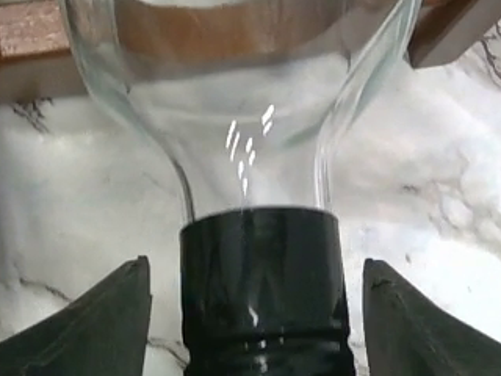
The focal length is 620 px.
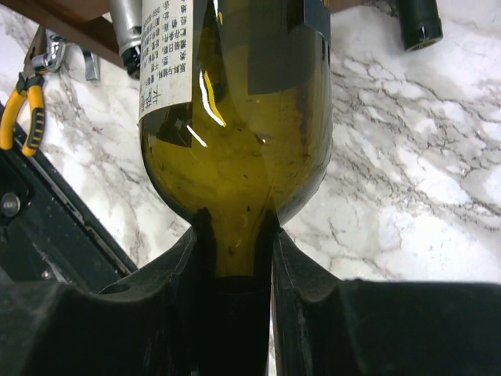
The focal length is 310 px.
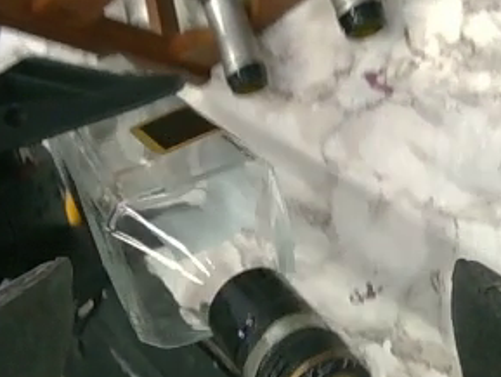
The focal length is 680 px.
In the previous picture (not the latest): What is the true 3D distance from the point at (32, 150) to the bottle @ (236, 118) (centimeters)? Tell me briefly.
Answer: Around 38.7 cm, point to point.
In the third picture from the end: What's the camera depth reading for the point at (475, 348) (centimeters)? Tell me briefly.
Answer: The camera is 8.9 cm from the point at (475, 348).
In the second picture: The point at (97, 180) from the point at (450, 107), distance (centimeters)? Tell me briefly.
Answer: My estimate is 37.9 cm.
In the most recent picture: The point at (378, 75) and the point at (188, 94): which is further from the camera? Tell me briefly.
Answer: The point at (188, 94) is further away.
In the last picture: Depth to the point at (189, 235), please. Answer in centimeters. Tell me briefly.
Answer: The point at (189, 235) sits about 23.5 cm away.
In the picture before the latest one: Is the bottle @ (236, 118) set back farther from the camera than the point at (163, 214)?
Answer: no
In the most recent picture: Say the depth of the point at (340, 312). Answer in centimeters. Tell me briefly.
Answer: The point at (340, 312) sits about 43.2 cm away.
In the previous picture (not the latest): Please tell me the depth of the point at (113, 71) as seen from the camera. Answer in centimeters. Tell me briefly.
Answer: I'd estimate 35.2 cm.
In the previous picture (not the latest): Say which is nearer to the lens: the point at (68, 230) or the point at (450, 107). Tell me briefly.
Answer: The point at (450, 107) is the nearer one.
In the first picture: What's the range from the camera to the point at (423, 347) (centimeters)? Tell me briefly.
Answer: Maybe 9.0 cm.
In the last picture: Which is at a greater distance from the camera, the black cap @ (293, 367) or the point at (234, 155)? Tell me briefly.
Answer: The point at (234, 155), by depth.
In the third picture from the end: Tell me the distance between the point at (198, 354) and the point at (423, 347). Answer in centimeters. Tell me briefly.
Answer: approx 3.7 cm
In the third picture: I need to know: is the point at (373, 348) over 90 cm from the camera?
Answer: no
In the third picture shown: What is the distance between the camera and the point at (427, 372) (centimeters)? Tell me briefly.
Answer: 38.6 cm.
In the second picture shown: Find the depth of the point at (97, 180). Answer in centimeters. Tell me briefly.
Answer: The point at (97, 180) sits about 36.3 cm away.
